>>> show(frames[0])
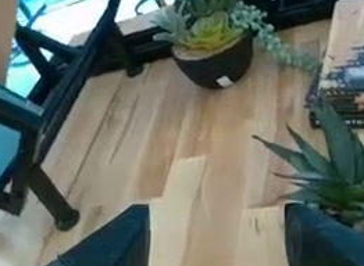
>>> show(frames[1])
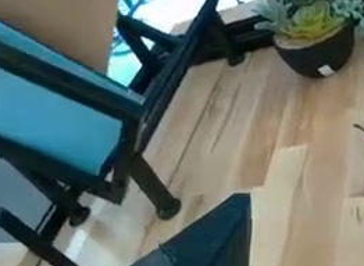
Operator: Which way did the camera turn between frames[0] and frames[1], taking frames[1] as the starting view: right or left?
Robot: right
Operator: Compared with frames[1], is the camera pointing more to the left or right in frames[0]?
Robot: right
